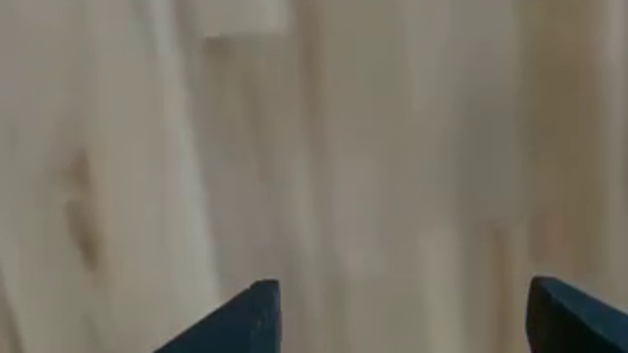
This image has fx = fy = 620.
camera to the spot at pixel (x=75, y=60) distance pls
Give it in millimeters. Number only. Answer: 246
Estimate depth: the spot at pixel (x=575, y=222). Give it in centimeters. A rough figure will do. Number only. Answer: 25
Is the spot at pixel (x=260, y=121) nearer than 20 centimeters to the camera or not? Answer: no
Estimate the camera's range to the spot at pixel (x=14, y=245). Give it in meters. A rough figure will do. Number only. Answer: 0.26
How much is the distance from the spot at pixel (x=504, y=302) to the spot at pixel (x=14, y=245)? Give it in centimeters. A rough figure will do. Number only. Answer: 21
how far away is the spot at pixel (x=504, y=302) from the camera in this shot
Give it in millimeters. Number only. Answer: 262
